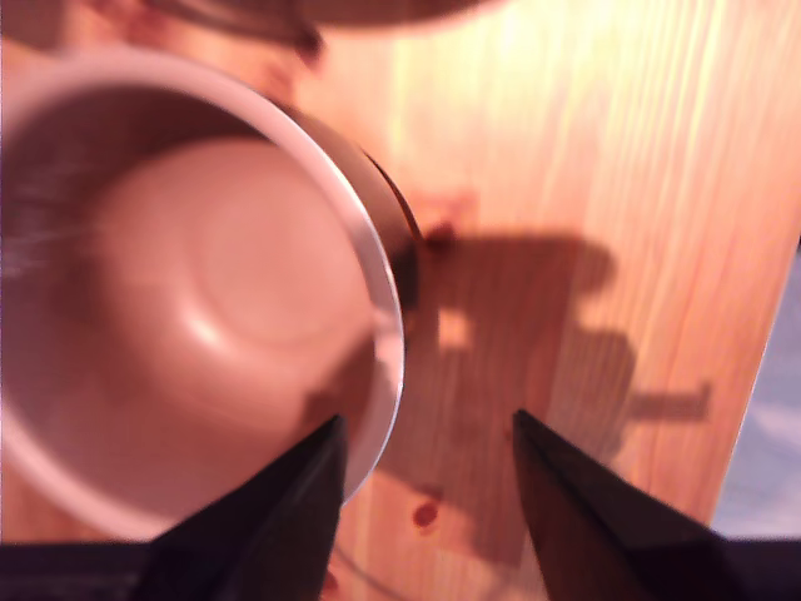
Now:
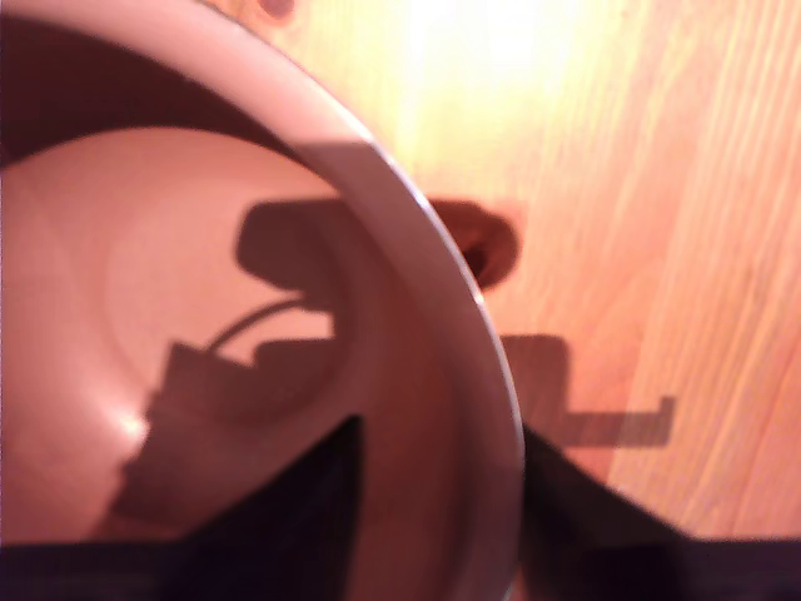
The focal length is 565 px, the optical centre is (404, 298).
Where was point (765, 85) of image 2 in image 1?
[648, 99]
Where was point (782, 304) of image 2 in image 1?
[676, 264]
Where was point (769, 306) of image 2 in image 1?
[665, 265]
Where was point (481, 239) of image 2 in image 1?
[448, 216]
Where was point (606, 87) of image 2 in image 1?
[531, 105]
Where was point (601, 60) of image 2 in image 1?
[526, 87]
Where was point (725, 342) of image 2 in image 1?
[633, 293]
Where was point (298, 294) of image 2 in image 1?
moved
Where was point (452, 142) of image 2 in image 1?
[426, 146]
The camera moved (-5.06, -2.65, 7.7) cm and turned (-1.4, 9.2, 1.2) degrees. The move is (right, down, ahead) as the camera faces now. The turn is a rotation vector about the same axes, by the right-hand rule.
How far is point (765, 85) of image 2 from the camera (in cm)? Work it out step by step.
Same point in image 1: (648, 99)
Lens distortion: small
Corrected for the turn = (648, 99) rotated by (1.4, -9.2, -1.2) degrees = (544, 90)
Parallax in x = 544 − 765 = -221 px
Pixels from centre = 544 − 404 = 140 px
Depth = (focal length × move right − pixels from centre × move ahead) / parallax = (565 × (-5.06) − 140 × 7.7) / (-221) = (-2858.9 − 1078) / (-221) = -3936.9 / (-221) = 17.8 cm
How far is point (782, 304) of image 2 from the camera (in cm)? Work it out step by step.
Same point in image 1: (676, 264)
Lens distortion: small
Corrected for the turn = (676, 264) rotated by (1.4, -9.2, -1.2) degrees = (571, 248)
Parallax in x = 571 − 782 = -211 px
Pixels from centre = 571 − 404 = 167 px
Depth = (focal length × move right − pixels from centre × move ahead) / parallax = (565 × (-5.06) − 167 × 7.7) / (-211) = (-2858.9 − 1285.9) / (-211) = -4144.8 / (-211) = 19.6 cm
